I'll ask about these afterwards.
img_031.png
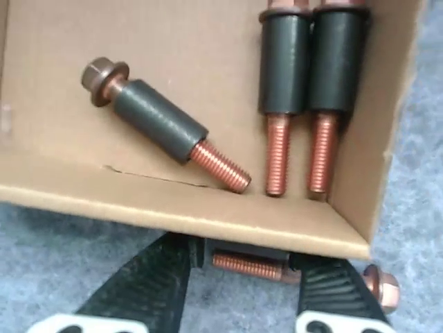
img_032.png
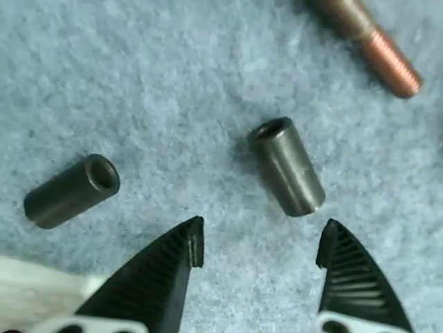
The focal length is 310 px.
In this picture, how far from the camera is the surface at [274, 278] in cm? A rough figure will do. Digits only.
15
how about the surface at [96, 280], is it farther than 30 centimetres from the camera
no
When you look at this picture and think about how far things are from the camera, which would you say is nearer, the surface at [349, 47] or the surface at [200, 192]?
surface at [349, 47]
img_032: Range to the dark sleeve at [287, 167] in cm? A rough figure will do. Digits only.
11
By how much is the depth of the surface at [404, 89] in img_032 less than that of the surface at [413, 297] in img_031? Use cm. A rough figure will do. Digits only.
3
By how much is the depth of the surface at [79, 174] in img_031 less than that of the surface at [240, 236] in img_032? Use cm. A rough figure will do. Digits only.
2
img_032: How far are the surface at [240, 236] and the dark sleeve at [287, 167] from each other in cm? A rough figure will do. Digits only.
4
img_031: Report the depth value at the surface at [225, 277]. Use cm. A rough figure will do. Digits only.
14
